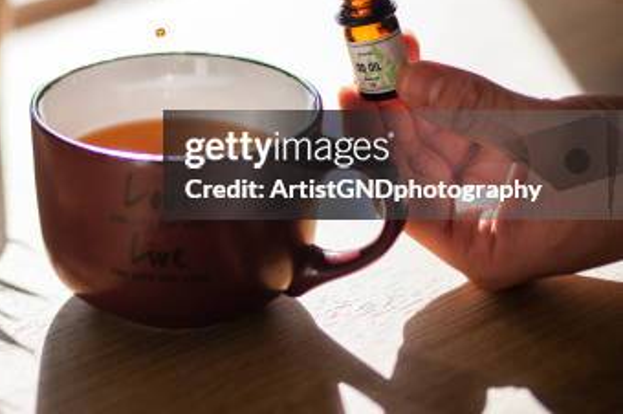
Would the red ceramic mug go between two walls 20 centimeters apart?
Yep
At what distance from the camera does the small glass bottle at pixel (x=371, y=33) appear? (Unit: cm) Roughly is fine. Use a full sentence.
From the lens, the small glass bottle at pixel (x=371, y=33) is about 75 centimeters away.
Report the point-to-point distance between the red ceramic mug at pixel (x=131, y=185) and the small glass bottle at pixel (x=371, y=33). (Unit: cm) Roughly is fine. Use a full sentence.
The distance of the red ceramic mug at pixel (x=131, y=185) from the small glass bottle at pixel (x=371, y=33) is about 12 centimeters.
